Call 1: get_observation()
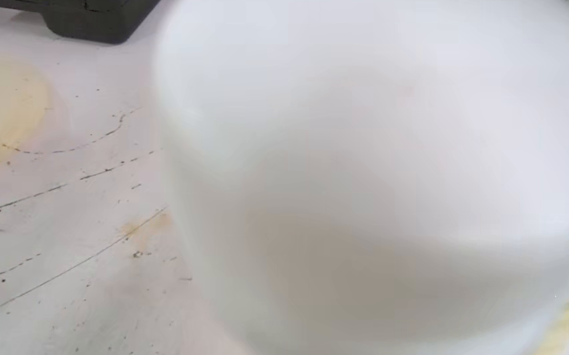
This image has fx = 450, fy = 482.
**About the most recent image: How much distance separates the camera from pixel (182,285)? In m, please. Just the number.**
0.256

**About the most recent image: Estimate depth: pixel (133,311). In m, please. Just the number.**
0.247

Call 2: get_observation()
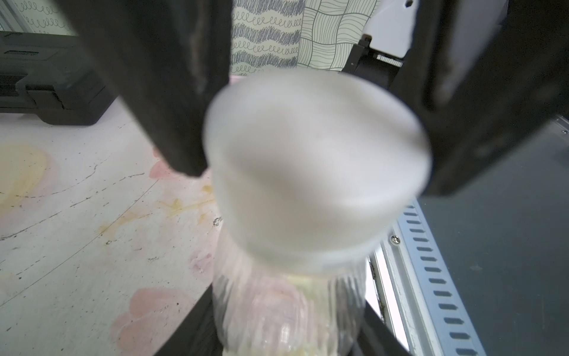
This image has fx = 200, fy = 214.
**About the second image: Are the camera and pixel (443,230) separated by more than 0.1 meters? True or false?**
True

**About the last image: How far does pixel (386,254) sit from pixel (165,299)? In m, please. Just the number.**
0.238

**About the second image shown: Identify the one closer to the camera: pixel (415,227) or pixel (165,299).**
pixel (165,299)

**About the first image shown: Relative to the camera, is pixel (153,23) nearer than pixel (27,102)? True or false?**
False

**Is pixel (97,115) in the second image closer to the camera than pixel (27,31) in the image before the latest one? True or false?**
True

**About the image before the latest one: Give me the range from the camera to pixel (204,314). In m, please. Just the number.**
0.081

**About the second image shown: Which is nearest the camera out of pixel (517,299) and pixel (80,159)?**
pixel (517,299)

